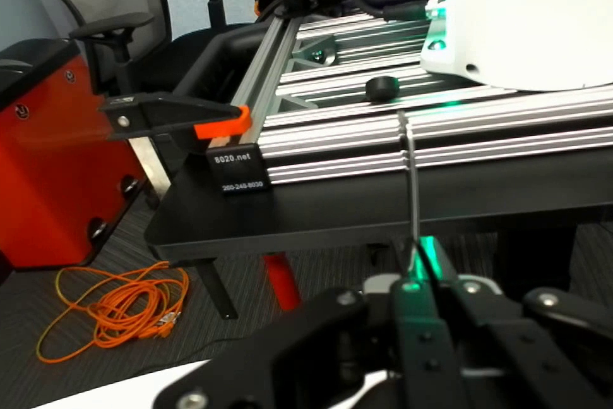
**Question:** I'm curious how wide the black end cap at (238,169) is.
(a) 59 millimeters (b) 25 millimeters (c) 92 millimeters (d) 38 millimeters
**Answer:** d

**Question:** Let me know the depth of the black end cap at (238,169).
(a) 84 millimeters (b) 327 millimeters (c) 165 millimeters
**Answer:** b

